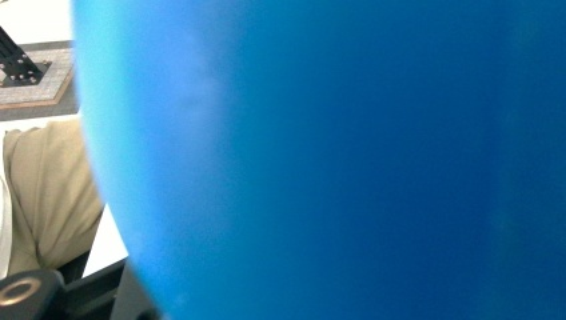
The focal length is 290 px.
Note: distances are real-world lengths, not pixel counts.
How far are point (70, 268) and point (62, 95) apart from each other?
1155 millimetres

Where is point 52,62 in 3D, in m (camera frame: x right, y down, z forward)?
(-1.072, -0.456, 1.343)

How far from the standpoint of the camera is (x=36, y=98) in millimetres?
1183

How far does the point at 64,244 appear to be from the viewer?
340 mm

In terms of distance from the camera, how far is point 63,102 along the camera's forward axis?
119.9 cm

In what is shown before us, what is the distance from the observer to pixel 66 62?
1339mm

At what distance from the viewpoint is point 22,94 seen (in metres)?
1.203

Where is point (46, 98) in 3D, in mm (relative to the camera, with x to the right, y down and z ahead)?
(-970, -253, 1181)

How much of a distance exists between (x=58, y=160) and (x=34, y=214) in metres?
0.063

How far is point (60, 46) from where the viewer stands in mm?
1430

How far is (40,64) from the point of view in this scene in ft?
4.368

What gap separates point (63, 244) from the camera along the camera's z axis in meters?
0.339

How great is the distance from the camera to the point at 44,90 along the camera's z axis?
121.4 centimetres

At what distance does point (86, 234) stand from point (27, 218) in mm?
59

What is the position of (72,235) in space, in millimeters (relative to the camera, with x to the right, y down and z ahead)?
(-247, 90, 340)

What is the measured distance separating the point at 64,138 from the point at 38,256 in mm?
138
